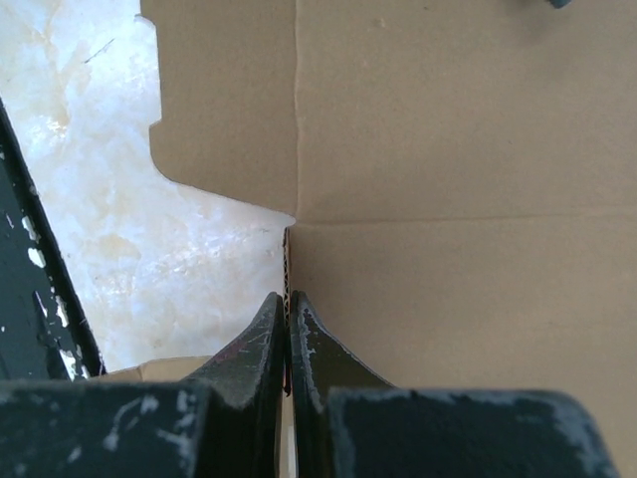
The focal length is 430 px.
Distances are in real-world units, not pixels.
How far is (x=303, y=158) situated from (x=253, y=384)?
0.160 m

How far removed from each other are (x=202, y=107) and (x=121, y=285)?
4.12 inches

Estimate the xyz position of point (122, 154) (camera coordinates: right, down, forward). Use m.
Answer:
(-0.106, -0.045, 0.228)

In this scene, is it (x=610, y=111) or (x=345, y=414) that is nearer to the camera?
(x=345, y=414)

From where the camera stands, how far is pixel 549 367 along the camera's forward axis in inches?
8.92

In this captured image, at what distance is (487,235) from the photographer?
0.219 metres

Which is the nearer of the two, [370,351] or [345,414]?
[345,414]

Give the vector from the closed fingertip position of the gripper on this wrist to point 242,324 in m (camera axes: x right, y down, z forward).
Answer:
(-0.031, 0.024, 0.082)

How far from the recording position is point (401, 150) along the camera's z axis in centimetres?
21.5

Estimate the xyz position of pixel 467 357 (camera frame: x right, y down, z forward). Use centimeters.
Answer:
(7.6, 6.0, 22.2)

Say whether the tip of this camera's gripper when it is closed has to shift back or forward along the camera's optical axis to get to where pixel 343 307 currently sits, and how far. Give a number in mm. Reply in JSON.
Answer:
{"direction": "forward", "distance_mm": 67}

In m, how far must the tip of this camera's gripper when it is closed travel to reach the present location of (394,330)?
0.088

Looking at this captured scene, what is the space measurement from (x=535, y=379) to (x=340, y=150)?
0.155m

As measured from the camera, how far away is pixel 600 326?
22.8 cm

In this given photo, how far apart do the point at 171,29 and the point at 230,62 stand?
3.7 cm

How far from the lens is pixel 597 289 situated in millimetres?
226

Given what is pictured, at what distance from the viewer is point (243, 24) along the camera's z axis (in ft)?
0.712

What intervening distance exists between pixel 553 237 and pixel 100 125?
0.245m

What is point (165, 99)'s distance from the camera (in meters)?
0.226

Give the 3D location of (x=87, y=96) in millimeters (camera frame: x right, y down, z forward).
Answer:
(-125, -77, 226)

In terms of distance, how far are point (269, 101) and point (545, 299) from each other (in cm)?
17.4

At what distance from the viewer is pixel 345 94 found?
8.44 inches

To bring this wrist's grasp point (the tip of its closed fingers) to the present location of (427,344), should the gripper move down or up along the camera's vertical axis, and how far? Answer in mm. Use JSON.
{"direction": "down", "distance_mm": 32}

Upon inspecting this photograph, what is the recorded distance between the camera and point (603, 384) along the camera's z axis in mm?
230
